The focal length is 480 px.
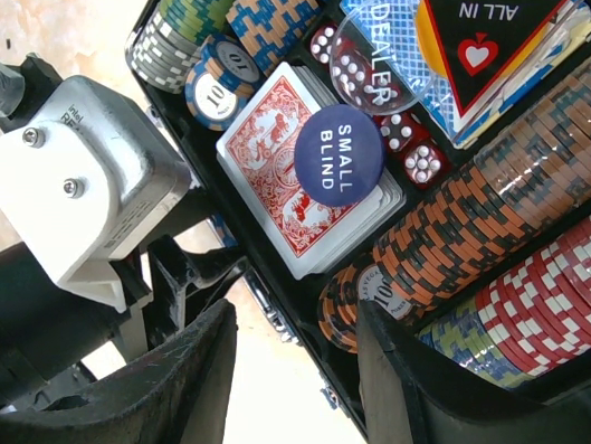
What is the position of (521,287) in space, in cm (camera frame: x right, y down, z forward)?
(8.3, 2.4, 17.4)

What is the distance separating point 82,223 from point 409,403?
0.10 m

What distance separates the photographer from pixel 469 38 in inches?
7.21

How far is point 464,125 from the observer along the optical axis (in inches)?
7.51

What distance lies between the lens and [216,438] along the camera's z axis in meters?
0.11

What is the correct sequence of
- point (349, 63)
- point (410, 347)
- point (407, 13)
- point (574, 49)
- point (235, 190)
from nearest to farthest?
1. point (410, 347)
2. point (574, 49)
3. point (407, 13)
4. point (349, 63)
5. point (235, 190)

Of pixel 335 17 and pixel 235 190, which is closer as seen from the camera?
pixel 335 17

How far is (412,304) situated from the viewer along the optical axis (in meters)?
0.20

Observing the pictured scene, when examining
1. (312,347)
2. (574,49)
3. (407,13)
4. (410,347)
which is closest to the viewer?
(410,347)

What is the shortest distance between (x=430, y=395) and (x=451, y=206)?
0.403 ft

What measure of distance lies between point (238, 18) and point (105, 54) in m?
0.19

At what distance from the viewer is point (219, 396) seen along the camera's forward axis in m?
0.12

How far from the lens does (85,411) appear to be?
0.07 metres

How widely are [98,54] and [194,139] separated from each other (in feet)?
0.55

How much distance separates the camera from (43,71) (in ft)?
0.46

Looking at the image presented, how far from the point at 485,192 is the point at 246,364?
0.672ft

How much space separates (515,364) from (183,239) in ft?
0.78

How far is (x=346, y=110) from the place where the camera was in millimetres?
224

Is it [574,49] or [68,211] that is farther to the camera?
[574,49]

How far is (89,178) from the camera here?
13.1 centimetres

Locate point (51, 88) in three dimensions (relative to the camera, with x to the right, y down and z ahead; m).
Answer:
(-0.069, -0.038, 0.141)

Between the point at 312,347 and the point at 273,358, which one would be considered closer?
the point at 312,347

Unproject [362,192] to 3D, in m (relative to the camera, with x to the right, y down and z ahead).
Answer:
(0.031, -0.013, 0.222)
